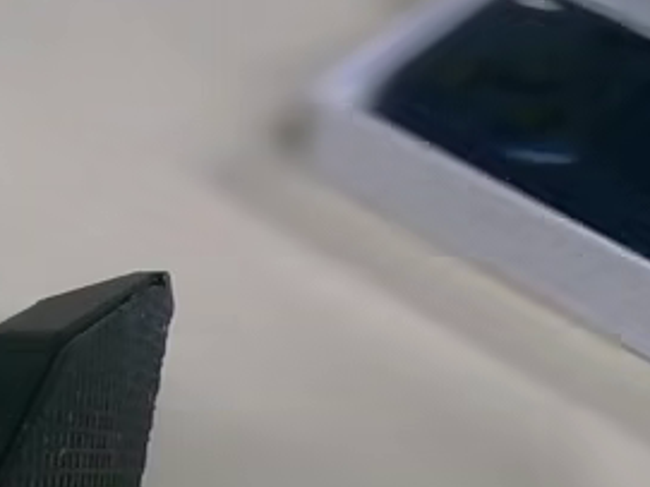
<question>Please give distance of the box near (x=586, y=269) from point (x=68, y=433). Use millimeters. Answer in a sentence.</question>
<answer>The direct distance between the box near (x=586, y=269) and point (x=68, y=433) works out to 127 millimeters.</answer>
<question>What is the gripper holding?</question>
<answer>Nothing visible.</answer>
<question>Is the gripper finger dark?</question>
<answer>Yes, it's black.</answer>
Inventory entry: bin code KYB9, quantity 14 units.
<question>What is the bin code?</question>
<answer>KYB9</answer>
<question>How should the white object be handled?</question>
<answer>Grip it gently by its sides and avoid pressing on or scratching its dark, glossy top.</answer>
